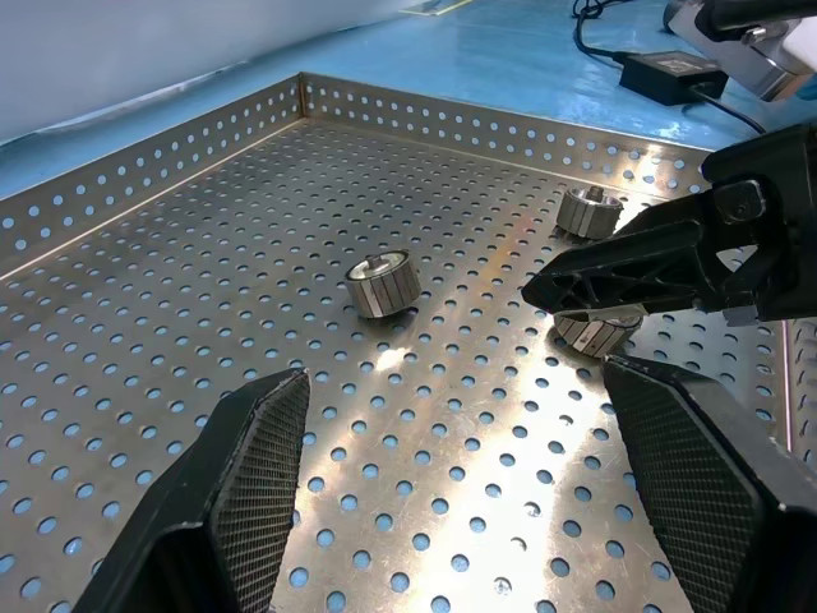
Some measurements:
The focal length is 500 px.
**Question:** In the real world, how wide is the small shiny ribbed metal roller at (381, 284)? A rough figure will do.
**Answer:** 3 cm

